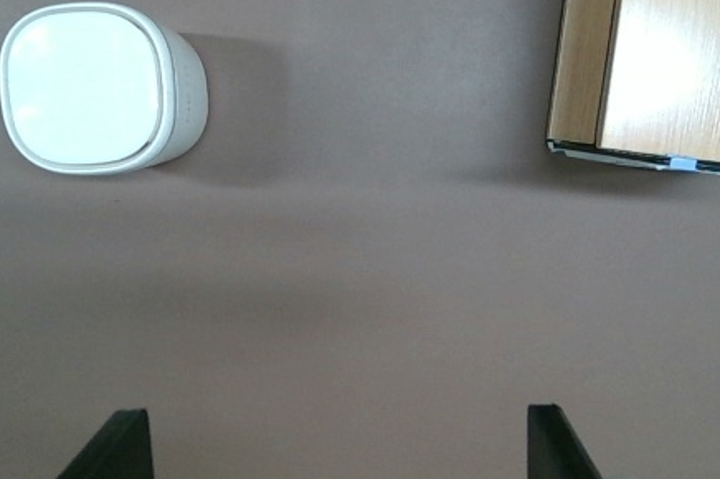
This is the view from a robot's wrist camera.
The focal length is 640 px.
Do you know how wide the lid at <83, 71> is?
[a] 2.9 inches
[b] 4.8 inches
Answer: b
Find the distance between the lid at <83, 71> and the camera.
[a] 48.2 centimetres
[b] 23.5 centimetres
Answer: a
